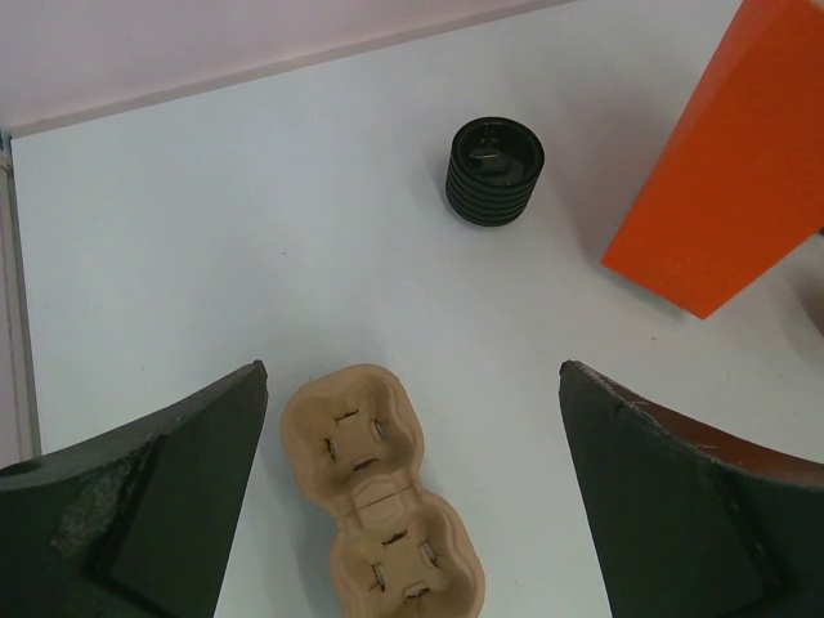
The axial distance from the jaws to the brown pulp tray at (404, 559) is 22 mm.
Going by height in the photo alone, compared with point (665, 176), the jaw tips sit lower.
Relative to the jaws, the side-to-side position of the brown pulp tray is 7 mm to the left.
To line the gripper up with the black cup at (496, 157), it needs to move 83 mm to the right.
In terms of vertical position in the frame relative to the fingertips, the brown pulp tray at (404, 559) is further down.
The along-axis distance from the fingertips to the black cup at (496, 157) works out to 359 mm.
